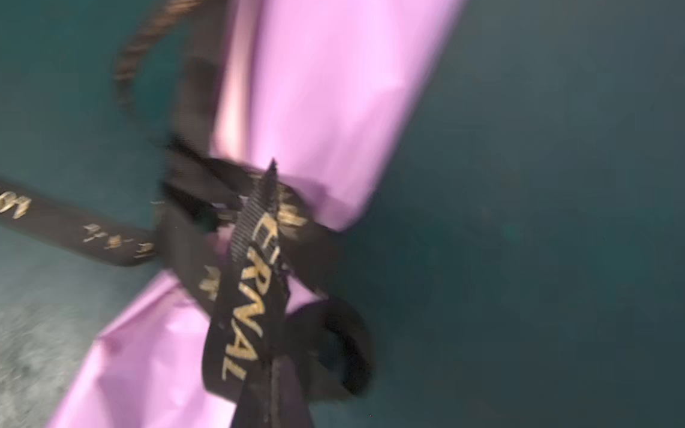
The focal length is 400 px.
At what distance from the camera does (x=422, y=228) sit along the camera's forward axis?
0.306 metres

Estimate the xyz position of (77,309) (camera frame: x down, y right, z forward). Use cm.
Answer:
(5.7, -16.5, 23.4)

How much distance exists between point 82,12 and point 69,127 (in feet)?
0.296

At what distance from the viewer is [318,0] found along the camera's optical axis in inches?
9.33

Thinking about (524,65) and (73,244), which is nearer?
(73,244)

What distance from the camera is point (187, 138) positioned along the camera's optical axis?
0.213 metres

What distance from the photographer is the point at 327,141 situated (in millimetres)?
241

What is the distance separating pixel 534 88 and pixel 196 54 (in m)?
0.274

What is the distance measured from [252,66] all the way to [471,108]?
185mm

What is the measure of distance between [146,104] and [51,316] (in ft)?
0.473

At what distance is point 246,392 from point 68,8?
313 mm

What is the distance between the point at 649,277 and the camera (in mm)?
346

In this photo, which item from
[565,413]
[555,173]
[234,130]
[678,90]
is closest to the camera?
[234,130]

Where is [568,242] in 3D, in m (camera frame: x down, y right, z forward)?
(0.015, 0.158, 0.334)

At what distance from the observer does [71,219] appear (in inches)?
9.45

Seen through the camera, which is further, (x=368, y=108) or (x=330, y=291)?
(x=330, y=291)

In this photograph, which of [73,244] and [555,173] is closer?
[73,244]

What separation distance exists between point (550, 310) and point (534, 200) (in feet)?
0.237

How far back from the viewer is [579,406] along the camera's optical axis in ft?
1.026

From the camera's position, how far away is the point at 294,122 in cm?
23.4

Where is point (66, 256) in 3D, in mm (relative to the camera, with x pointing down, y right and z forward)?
(27, -177, 236)

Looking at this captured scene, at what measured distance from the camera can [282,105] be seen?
0.759 ft

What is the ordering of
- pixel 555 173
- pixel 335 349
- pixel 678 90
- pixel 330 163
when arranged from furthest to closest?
pixel 678 90
pixel 555 173
pixel 335 349
pixel 330 163
